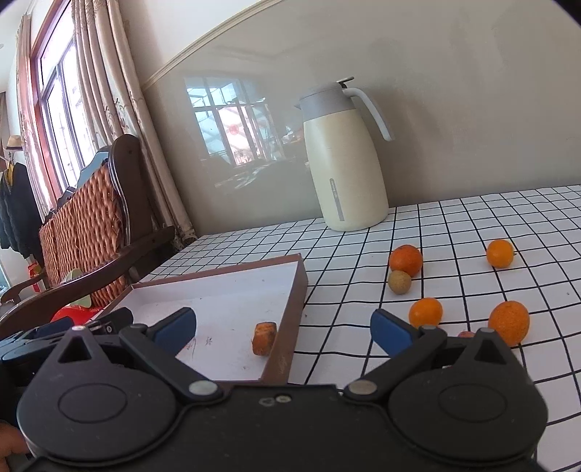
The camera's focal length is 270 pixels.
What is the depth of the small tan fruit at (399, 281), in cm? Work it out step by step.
True size ≈ 2.7 cm
Opposite edges: (399, 270), (399, 295)
Size in the image = 295 - 270 = 25 px
Distance from the camera = focal length × true size / size in the image = 270 × 2.7 / 25 = 29.2 cm
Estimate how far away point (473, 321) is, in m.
0.20
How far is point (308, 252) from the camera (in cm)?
47.0
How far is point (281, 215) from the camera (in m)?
0.70
